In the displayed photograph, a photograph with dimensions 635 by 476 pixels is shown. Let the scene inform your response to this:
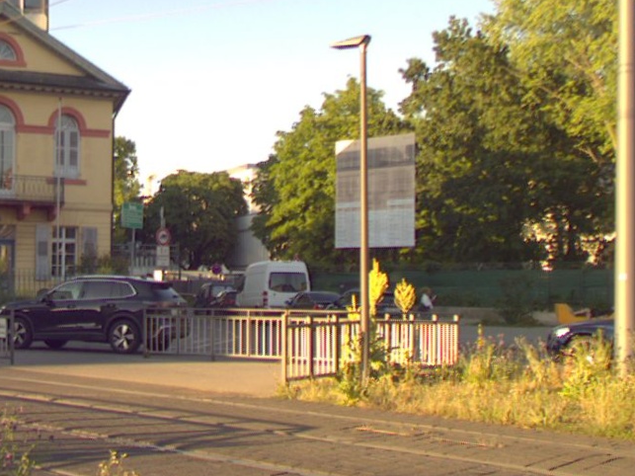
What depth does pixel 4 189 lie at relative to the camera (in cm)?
3679

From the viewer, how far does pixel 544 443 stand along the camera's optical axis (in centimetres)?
1009

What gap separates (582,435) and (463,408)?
1401 mm

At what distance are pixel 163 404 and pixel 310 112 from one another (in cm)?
7023

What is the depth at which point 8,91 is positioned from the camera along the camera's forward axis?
3507cm

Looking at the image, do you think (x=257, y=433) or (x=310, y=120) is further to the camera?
(x=310, y=120)

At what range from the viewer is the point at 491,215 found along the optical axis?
5926 centimetres

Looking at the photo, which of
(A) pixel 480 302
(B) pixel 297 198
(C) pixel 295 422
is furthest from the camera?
(B) pixel 297 198

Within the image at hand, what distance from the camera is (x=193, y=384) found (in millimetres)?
14190

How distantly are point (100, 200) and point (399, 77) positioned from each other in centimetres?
3291

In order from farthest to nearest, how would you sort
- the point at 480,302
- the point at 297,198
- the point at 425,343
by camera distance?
the point at 297,198
the point at 480,302
the point at 425,343

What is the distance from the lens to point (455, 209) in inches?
2471

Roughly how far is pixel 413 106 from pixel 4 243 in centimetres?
3425

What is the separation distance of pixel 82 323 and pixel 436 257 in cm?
4631

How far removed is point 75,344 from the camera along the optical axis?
67.6 feet

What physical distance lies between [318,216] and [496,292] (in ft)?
97.7

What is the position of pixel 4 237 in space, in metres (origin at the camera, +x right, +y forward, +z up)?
(-11.89, 36.57, 0.05)

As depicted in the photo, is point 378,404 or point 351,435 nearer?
point 351,435

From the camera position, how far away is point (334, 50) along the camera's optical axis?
14.3m

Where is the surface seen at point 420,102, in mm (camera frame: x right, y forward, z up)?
(5858, 64270, 8038)

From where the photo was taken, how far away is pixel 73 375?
1529cm

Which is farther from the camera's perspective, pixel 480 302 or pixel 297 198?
pixel 297 198

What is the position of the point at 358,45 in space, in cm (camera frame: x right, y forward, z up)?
(50, 1405, 253)
